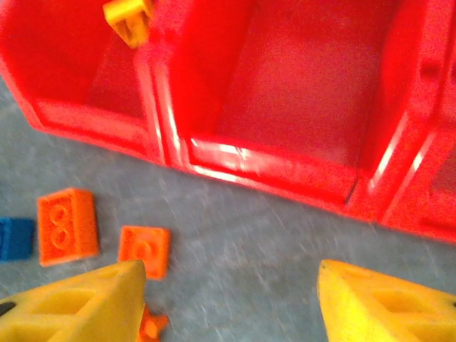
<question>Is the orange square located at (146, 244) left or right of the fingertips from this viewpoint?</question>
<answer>left</answer>
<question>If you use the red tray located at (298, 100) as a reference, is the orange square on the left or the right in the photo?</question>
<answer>left</answer>
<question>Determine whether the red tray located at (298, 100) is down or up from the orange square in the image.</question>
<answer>up</answer>
